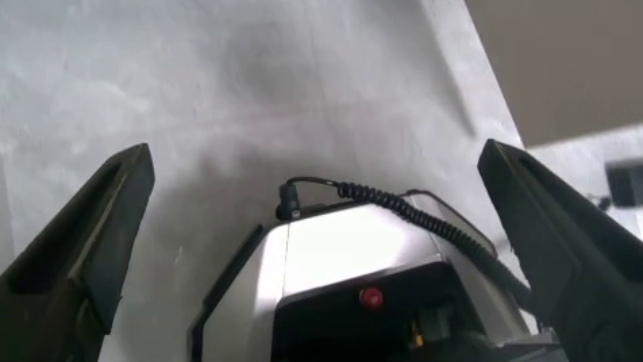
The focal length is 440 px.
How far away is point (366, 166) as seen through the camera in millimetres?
851

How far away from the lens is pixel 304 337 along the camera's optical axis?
0.515 meters

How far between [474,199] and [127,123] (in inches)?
27.25

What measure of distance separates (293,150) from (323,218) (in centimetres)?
29.4

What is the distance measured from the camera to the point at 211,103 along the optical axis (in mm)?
758

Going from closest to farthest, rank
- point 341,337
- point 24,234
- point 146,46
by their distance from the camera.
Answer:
point 341,337
point 24,234
point 146,46

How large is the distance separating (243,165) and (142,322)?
31.0 cm

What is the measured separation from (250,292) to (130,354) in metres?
0.333

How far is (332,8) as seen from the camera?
863mm

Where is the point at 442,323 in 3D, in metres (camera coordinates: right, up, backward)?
(0.152, -0.182, -0.569)

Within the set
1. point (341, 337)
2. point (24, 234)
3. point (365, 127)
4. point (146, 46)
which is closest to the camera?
point (341, 337)

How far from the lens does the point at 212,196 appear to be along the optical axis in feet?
2.434

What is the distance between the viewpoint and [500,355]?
408mm

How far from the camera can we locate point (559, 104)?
719 mm

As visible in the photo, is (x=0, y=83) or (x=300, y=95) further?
(x=300, y=95)

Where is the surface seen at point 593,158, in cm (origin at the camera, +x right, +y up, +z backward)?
(62.1, 5.1, -104.4)

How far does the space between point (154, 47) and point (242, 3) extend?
18.6 cm

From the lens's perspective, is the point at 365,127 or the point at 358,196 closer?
the point at 358,196

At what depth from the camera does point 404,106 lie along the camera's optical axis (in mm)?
894

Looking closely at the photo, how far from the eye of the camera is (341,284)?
53.7cm

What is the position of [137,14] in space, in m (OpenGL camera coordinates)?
(-0.322, 0.290, -0.724)

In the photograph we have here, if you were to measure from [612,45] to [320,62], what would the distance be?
461 mm

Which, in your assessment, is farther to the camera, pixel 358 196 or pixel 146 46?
pixel 146 46
